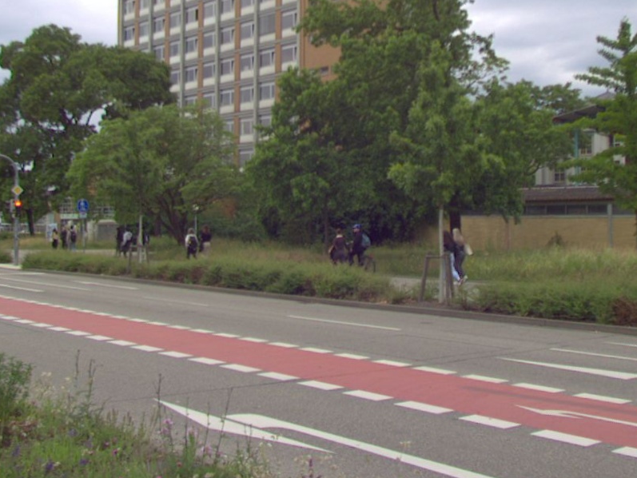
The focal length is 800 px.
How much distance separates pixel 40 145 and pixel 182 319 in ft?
194

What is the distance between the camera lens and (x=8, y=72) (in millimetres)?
72673

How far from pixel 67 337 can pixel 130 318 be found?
3.47 meters

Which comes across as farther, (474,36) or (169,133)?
(169,133)

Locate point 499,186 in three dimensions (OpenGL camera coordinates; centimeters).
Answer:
(699, 198, -3106)

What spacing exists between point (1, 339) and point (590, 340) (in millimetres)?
9107

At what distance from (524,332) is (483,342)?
1.97 m

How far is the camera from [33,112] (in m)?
67.8

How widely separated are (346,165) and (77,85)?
4548cm

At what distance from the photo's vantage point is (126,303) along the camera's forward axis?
1906 centimetres

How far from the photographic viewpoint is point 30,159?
7427cm

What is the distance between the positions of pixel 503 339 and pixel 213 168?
28882mm

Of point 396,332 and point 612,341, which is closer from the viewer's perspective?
point 612,341

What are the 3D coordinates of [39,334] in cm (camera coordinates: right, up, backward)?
(-426, -141, -1214)

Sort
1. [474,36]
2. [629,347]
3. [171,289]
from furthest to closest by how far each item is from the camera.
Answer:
[474,36] > [171,289] > [629,347]

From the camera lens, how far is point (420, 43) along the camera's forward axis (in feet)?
95.3

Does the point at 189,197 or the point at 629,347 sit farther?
the point at 189,197

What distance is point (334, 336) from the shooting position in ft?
42.3

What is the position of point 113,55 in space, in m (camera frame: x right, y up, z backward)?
(-19.14, 16.56, -73.17)

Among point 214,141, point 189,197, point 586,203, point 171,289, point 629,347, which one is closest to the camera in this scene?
point 629,347

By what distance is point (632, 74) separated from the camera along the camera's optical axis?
2475cm

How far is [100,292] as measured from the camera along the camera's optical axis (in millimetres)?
22925

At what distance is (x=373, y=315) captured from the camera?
1725 centimetres
